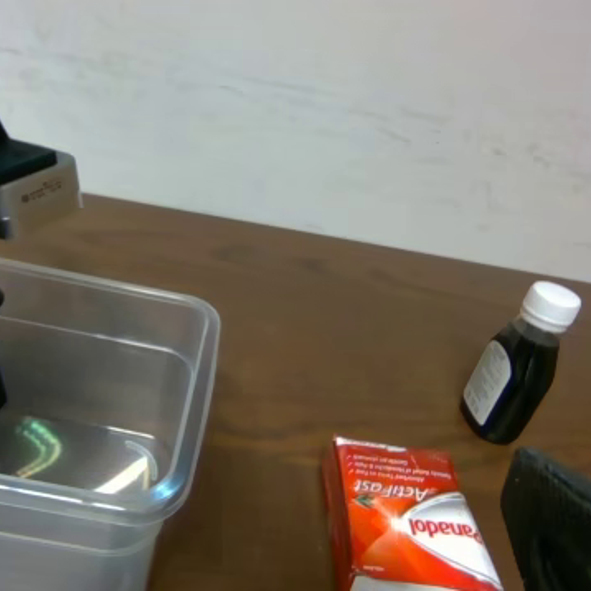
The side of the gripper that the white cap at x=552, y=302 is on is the right.
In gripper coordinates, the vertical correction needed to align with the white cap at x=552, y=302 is 7 cm down.
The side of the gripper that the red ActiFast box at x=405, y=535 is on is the right.
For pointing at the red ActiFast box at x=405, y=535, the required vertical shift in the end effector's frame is down.
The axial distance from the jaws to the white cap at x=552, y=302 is 22 cm.
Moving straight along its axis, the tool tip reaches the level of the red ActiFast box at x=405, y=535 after 11 cm.
